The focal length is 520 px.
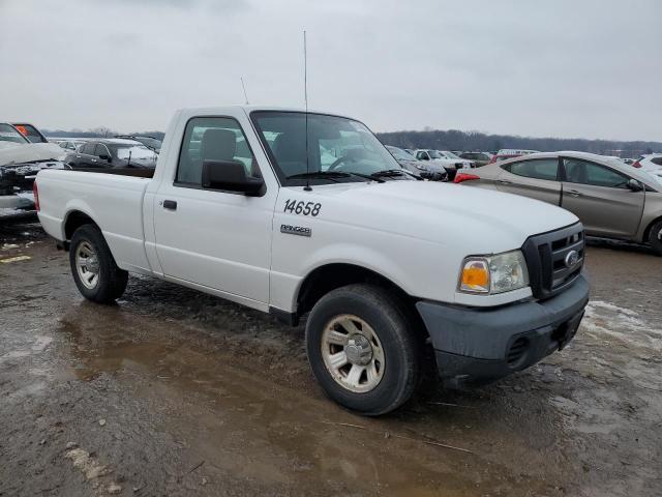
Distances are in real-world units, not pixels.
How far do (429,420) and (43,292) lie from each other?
460 centimetres

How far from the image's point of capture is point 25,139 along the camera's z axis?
13.0 meters

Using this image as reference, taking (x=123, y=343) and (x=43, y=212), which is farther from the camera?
(x=43, y=212)

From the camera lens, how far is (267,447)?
2.89m

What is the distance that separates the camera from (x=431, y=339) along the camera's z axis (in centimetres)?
281

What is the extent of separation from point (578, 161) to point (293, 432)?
7417mm

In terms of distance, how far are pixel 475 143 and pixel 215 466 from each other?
185 feet

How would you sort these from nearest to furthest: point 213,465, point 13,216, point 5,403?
point 213,465
point 5,403
point 13,216

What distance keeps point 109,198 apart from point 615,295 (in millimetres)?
5431

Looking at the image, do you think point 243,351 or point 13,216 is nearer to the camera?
point 243,351

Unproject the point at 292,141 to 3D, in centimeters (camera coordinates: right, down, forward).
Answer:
(-29, -79, 384)

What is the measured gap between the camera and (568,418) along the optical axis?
326cm

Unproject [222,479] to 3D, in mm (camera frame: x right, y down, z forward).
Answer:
(-544, 1163, 2609)

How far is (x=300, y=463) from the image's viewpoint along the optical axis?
108 inches

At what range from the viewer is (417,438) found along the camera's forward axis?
9.88ft

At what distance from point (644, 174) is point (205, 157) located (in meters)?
7.39

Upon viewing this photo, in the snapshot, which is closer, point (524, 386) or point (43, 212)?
point (524, 386)

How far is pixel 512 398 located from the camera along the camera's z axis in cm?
352

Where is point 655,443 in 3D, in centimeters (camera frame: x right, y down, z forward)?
(187, 112, 299)

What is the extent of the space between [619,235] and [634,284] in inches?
83.9

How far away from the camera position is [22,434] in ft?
9.75

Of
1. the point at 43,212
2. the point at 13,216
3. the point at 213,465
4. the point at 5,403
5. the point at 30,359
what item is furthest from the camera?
the point at 13,216

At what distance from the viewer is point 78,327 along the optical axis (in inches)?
184
